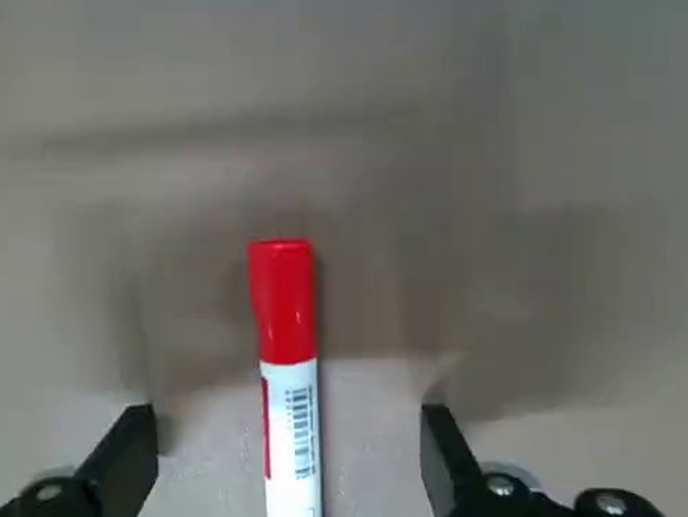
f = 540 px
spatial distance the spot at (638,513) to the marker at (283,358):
3.1 inches
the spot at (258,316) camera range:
5.3 inches
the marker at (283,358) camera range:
5.2 inches
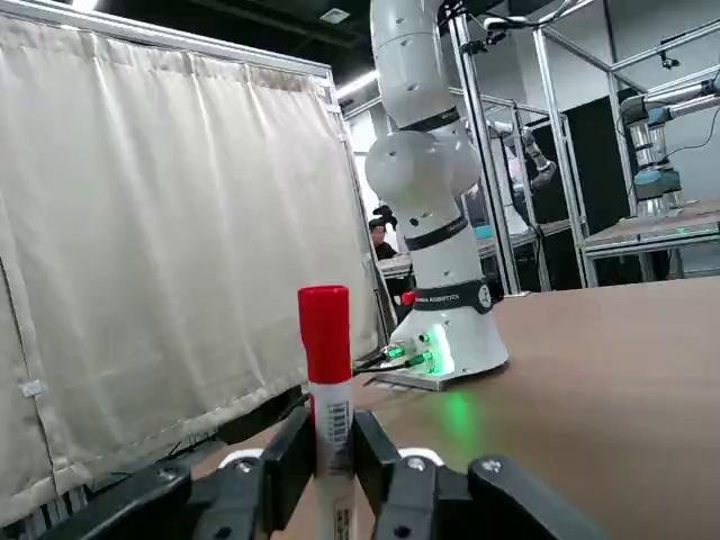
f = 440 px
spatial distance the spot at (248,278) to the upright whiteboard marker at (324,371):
50.6 inches
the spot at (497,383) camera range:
25.4 inches
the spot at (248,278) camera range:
54.1 inches
